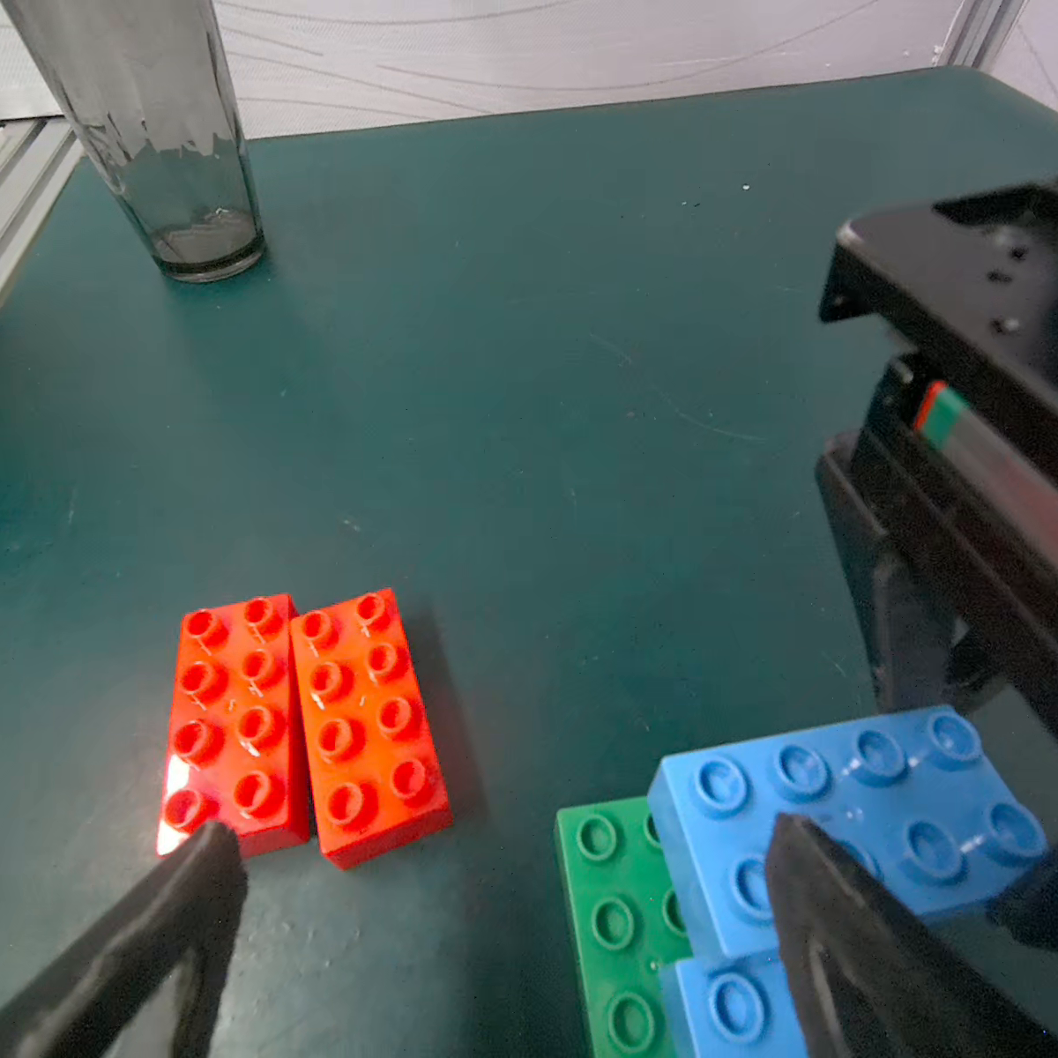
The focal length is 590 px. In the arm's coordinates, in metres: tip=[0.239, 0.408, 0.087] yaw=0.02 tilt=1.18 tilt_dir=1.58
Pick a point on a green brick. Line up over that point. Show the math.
Green brick: pixel (609, 915)
Going straight down, the gripper lands at: (477, 943)
Offset right in the picture ≈ 0.029 m
Offset up in the picture ≈ 0.002 m
Picture right, in the arm's axes = (cos(yaw), sin(yaw)) = (cos(0.02), sin(0.02)) = (1.000, 0.020)
Picture up, in the arm's axes = (-sin(yaw), cos(yaw)) = (-0.020, 1.000)
Move = offset right × picture right + offset up × picture up = 0.029 × (1.000, 0.020) + 0.002 × (-0.020, 1.000) = (0.029, 0.003) m
Target = tip + move = (0.239, 0.408) + (0.029, 0.003) = (0.268, 0.411) m
Distance to move = √(0.029² + 0.003²) = 0.029 m
Lined up to begin with (within 0.02 m)? 0.029 ≥ 0.02, so no
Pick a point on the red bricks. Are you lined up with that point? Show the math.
Red bricks: pixel (252, 715)
Going straight down, the gripper lands at: (477, 943)
Offset right in the picture ≈ -0.063 m
Offset up in the picture ≈ 0.045 m
Picture right, in the arm's axes = (cos(yaw), sin(yaw)) = (cos(0.02), sin(0.02)) = (1.000, 0.020)
Picture up, in the arm's axes = (-sin(yaw), cos(yaw)) = (-0.020, 1.000)
Move = offset right × picture right + offset up × picture up = -0.063 × (1.000, 0.020) + 0.045 × (-0.020, 1.000) = (-0.064, 0.044) m
Target = tip + move = (0.239, 0.408) + (-0.064, 0.044) = (0.175, 0.452) m
Distance to move = √((-0.064)² + 0.044²) = 0.078 m
Lined up (within 0.02 m)? 0.078 ≥ 0.02, so no
